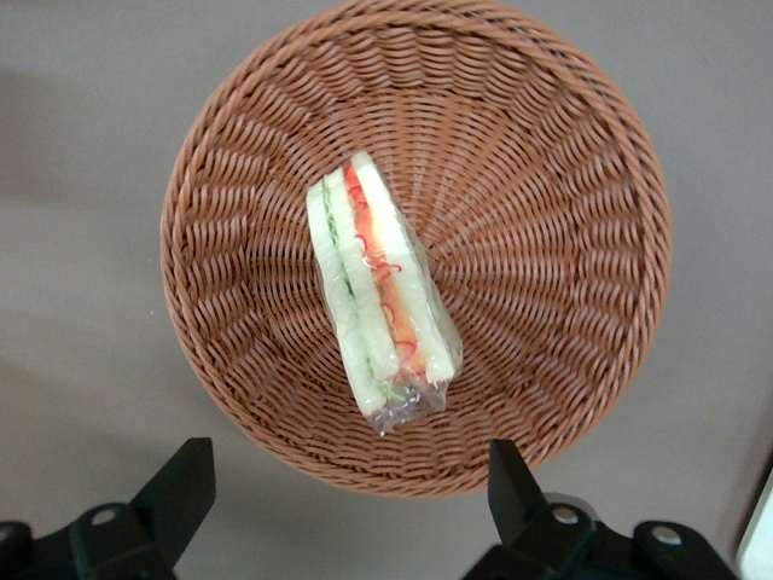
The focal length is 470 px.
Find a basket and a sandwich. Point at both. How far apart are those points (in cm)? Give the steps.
Basket: pixel (568, 241), depth ≈ 30.2 cm
Sandwich: pixel (381, 302), depth ≈ 22.4 cm
Difference in the image plane ≈ 12.6 cm
Depth difference = 30.2 - 22.4 = 7.8 cm
Total distance = √(difference in the image plane² + depth difference²) = √(12.6² + 7.8²) = 14.8 cm
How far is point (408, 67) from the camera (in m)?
0.271
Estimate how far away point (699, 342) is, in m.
0.328
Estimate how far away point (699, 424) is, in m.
0.343
